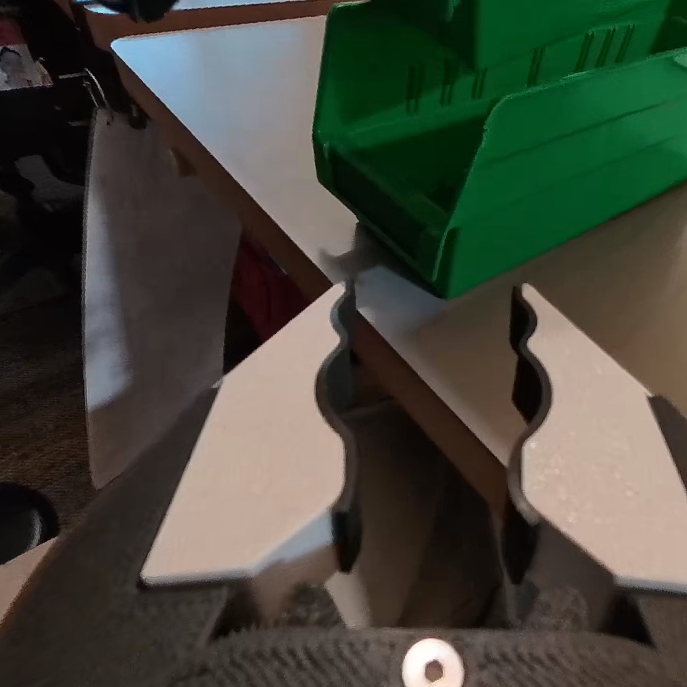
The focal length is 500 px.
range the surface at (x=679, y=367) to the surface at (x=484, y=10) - 6.6 in
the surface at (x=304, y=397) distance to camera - 3.7 in
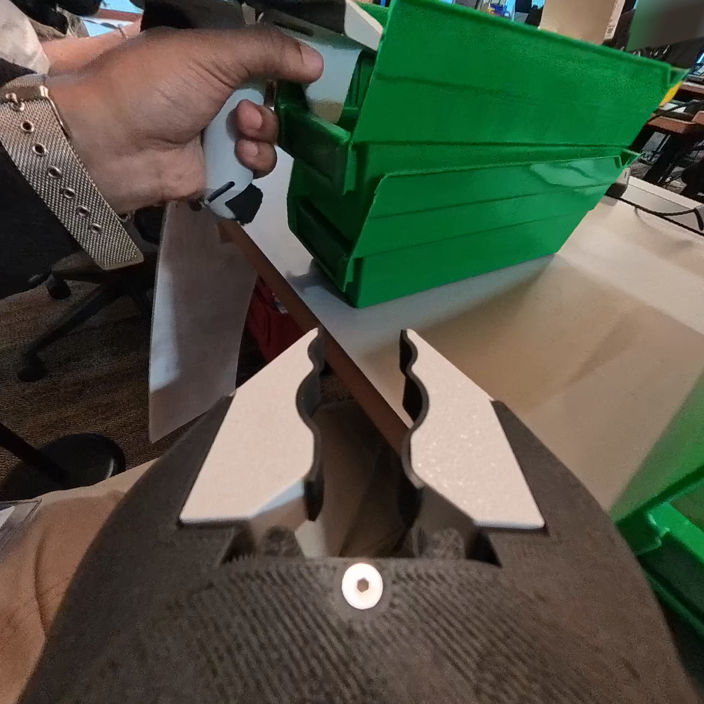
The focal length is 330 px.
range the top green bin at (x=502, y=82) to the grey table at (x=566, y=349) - 7.2 in
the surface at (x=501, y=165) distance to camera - 8.4 in
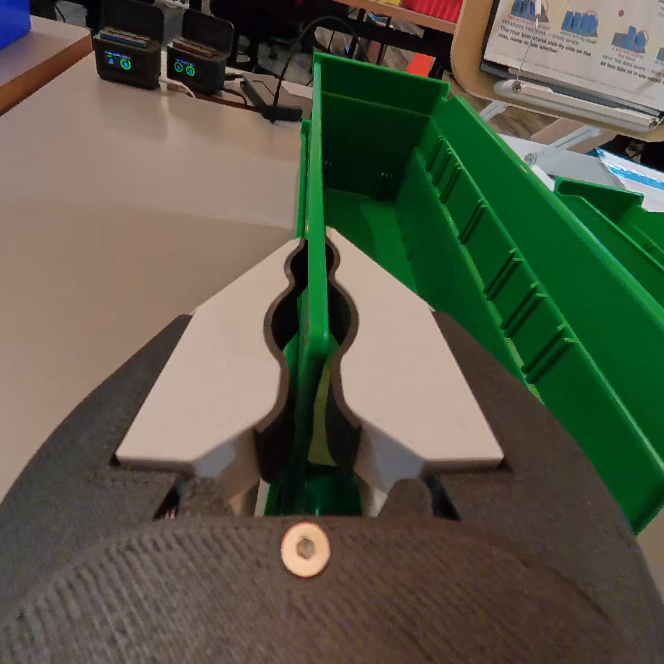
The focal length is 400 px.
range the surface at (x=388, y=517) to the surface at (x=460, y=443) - 0.7 in
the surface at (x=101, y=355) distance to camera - 9.6 in
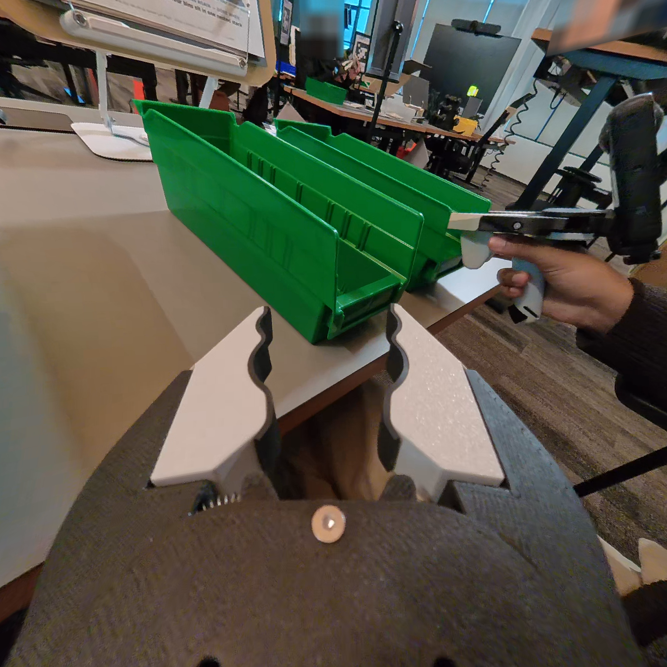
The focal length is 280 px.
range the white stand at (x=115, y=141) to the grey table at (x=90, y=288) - 15.2 in
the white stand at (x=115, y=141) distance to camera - 17.6 in
